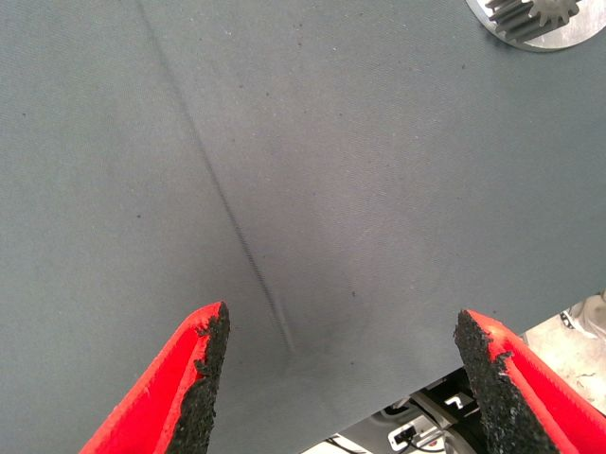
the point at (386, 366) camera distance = 24 cm.
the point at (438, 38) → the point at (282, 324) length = 20 cm.
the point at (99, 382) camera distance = 20 cm.
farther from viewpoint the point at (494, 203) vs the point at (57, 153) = The point at (494, 203).
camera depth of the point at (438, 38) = 22 cm.
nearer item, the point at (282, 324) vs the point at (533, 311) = The point at (282, 324).
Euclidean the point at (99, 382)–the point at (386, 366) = 17 cm.
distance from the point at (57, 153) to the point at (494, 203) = 26 cm.
